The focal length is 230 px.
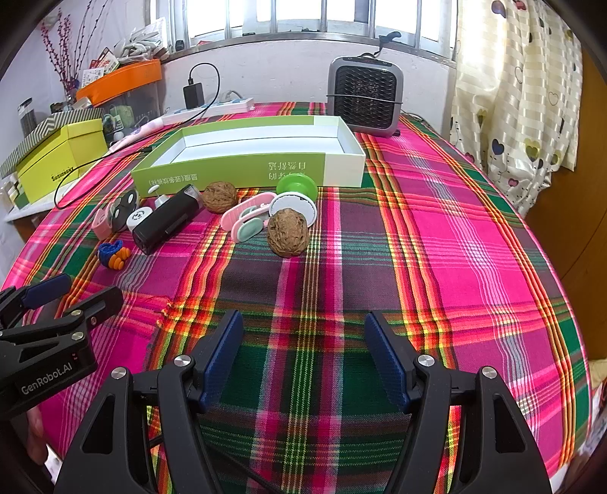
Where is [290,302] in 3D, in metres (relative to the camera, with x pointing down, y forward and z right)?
(0.027, 0.134, -0.007)

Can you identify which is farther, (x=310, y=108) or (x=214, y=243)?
(x=310, y=108)

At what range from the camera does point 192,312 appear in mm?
126

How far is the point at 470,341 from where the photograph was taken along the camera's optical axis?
11.0 cm

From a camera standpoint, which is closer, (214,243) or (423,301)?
(423,301)

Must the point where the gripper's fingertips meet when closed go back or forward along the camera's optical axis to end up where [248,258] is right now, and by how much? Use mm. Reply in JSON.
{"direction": "forward", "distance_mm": 27}

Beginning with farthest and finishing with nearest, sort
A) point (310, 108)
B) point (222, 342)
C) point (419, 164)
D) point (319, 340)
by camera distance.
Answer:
point (310, 108) > point (419, 164) > point (319, 340) > point (222, 342)

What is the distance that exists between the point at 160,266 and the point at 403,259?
17.7cm

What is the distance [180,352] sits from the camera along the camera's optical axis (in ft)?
0.36

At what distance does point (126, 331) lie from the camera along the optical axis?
11.3 cm

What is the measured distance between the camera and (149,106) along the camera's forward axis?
49.6 cm

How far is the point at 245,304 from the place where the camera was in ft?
0.43

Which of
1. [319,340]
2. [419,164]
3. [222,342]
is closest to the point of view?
[222,342]

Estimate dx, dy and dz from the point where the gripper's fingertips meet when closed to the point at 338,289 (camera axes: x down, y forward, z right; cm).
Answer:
(-1.6, 1.0, 2.1)

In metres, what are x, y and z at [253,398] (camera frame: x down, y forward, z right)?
(0.069, 0.096, -0.023)

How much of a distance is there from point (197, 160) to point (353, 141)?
0.527ft

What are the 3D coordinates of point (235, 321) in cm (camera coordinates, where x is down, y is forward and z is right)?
(3.1, 10.4, -3.1)

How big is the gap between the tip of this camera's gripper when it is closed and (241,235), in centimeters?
7.4

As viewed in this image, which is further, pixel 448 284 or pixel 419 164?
pixel 419 164

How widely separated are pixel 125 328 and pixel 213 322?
0.07 meters

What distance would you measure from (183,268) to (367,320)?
12.4 cm

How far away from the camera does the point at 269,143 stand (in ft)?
0.97

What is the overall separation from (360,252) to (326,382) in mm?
92

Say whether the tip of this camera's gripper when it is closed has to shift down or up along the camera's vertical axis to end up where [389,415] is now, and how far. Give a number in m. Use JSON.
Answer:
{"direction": "down", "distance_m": 0.041}

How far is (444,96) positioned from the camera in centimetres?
50.2

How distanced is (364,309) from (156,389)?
113 mm

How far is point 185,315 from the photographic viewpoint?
12.5cm
